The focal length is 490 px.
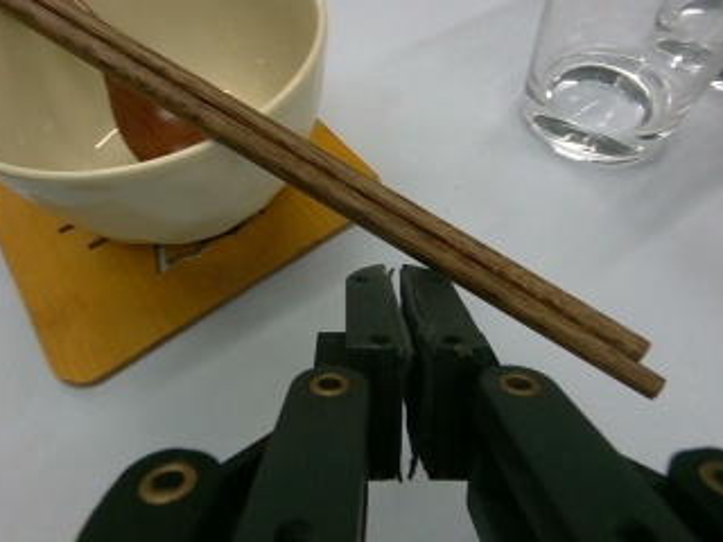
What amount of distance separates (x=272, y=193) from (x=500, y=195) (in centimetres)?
9.4

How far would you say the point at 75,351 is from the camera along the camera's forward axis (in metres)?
0.167

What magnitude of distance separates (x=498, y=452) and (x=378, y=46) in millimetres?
238

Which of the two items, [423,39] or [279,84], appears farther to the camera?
[423,39]

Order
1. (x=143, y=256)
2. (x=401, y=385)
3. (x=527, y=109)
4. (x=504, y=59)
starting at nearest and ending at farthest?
(x=401, y=385)
(x=143, y=256)
(x=527, y=109)
(x=504, y=59)

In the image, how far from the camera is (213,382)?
6.44 inches

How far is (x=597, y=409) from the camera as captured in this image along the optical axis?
0.156m

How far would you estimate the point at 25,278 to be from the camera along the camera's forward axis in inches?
7.22

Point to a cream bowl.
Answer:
(91, 170)

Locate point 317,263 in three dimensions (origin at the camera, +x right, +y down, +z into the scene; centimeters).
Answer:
(-1.7, -0.3, 18.7)

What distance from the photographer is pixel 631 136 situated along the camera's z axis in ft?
0.640

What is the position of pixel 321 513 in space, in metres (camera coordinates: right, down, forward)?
(-0.004, 0.024, 0.049)

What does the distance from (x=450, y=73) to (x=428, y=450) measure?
209 millimetres

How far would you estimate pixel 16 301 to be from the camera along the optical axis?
0.182 meters

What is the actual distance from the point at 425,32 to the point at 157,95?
0.177 metres

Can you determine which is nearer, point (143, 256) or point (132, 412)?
point (132, 412)

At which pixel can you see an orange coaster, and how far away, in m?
(100, 310), 0.175 m

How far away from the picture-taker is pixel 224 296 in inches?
6.96

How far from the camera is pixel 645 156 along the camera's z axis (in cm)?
20.8
